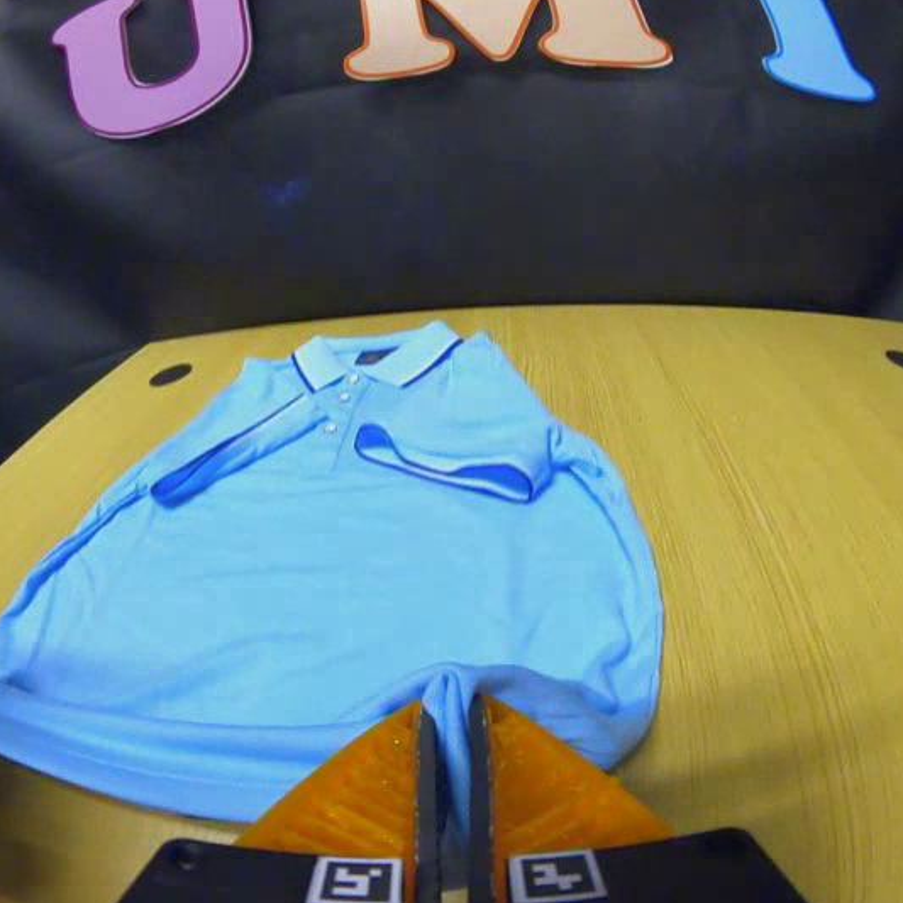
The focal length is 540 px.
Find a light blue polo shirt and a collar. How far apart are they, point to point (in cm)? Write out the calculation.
Light blue polo shirt: pixel (368, 548), depth ~ 29.4 cm
Collar: pixel (421, 344), depth ~ 49.5 cm
Difference in the image plane ~ 18.7 cm
Depth difference = 49.5 - 29.4 = 20.1 cm
Straight-line distance = sqrt(difference in the image plane**2 + depth difference**2) = sqrt(18.7**2 + 20.1**2) = 27.5 cm
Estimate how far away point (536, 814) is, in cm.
8.6
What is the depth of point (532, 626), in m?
0.24
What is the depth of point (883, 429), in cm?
32.4
